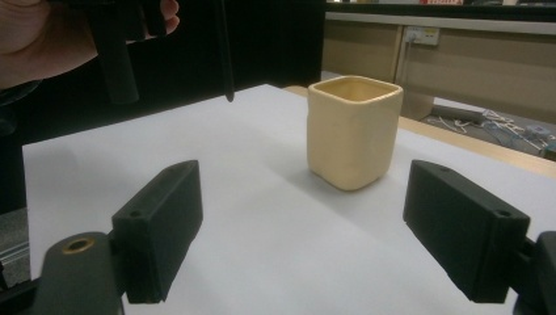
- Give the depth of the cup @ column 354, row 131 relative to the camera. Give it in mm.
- 286 millimeters
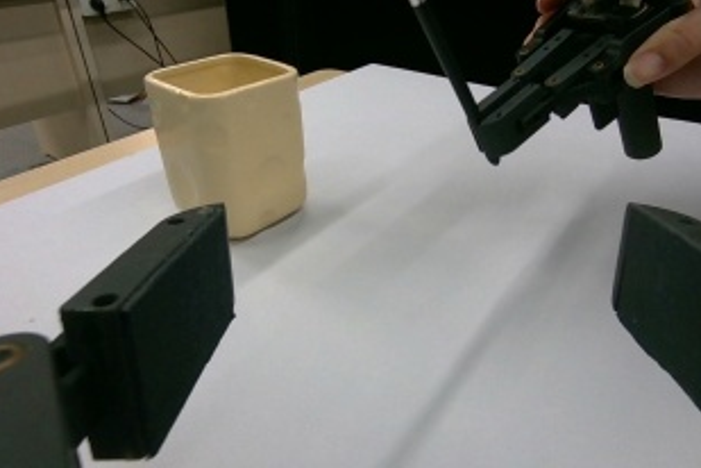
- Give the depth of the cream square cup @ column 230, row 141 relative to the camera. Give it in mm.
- 310 millimeters
